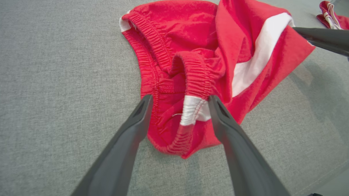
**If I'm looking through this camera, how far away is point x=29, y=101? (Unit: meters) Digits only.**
0.124

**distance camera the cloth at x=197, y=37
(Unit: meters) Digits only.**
0.174

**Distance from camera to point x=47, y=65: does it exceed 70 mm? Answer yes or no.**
yes

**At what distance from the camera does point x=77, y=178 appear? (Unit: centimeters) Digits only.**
11.1

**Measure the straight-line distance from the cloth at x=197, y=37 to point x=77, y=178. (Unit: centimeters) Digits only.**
19.1

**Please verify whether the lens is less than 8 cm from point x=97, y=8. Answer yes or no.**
no

